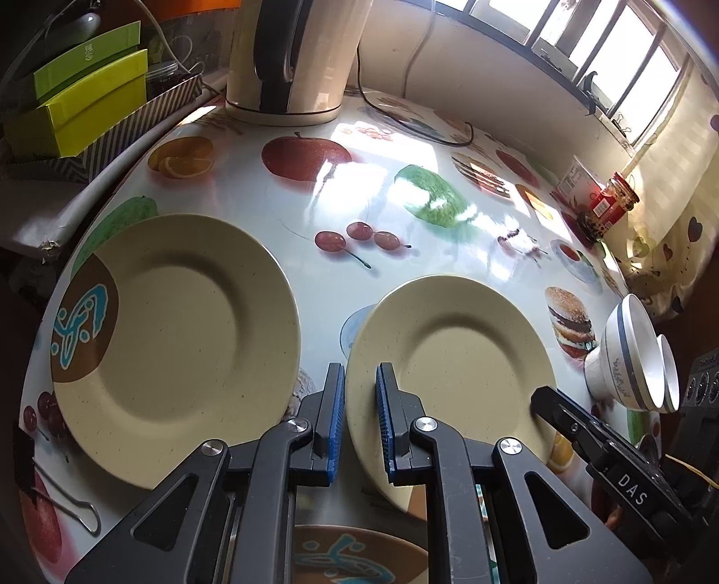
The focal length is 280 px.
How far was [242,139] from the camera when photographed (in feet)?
0.710

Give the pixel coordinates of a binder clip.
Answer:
[54,494]

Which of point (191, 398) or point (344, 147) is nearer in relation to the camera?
point (191, 398)

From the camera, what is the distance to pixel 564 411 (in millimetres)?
119

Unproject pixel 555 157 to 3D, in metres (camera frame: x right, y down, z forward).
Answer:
(0.466, -0.342, 0.459)

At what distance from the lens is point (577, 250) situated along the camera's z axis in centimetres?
30.7

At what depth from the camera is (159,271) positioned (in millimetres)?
128

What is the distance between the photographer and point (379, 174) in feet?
0.772

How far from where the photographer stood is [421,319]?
0.151m

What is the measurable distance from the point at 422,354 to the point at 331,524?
0.103 metres

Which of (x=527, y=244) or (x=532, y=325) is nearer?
(x=532, y=325)

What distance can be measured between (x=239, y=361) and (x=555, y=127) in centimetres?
70.5

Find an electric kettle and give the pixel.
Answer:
(292,59)

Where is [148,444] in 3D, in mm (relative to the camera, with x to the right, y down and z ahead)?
(-94, 64, 85)

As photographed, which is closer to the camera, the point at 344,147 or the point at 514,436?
the point at 514,436

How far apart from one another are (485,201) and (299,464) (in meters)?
0.306

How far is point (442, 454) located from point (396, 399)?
0.033 m

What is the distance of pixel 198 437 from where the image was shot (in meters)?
0.096

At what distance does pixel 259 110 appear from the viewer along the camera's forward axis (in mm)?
222
